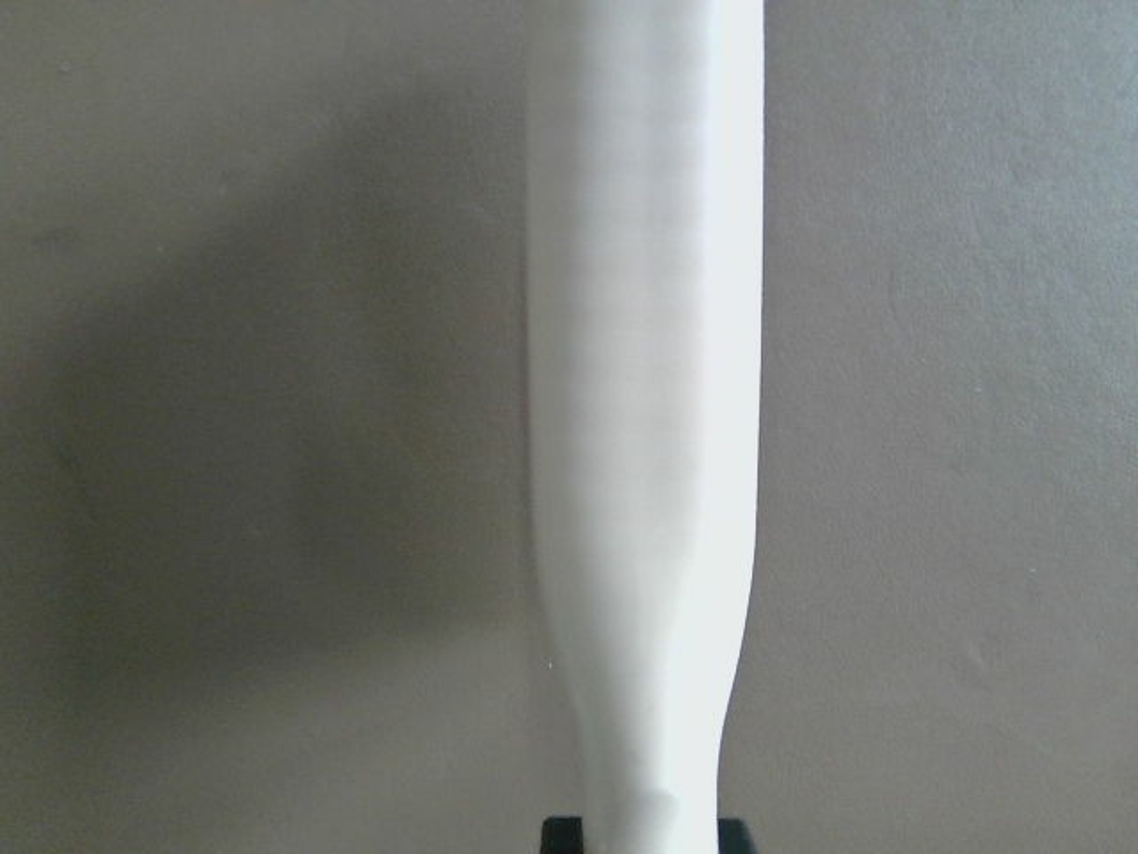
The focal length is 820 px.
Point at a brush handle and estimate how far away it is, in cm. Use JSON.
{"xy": [646, 88], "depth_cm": 10.4}
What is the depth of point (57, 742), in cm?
21.9
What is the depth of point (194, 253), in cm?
21.0
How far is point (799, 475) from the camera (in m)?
0.21
